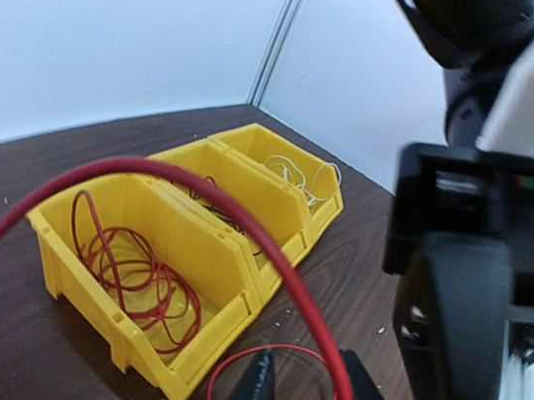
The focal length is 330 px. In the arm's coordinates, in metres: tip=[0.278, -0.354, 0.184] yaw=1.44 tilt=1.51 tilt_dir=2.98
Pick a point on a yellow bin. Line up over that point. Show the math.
Yellow bin: at (202, 251)
Where the gripper would land: below the image
Offset right in the image ≈ -0.052 m
Offset up in the image ≈ 0.159 m
Image right, in the arm's axes = (cos(yaw), sin(yaw)) = (cos(1.44), sin(1.44)) = (0.130, 0.991)
Image up, in the arm's axes = (-sin(yaw), cos(yaw)) = (-0.991, 0.130)
Move = offset right × image right + offset up × image up = -0.052 × (0.130, 0.991) + 0.159 × (-0.991, 0.130) = (-0.164, -0.031) m
New position = tip + move = (0.278, -0.354) + (-0.164, -0.031) = (0.114, -0.385) m
Length of the move = √((-0.164)² + (-0.031)²) = 0.167 m
Lined up before the move (within 0.02 m)? 0.167 ≥ 0.02, so no
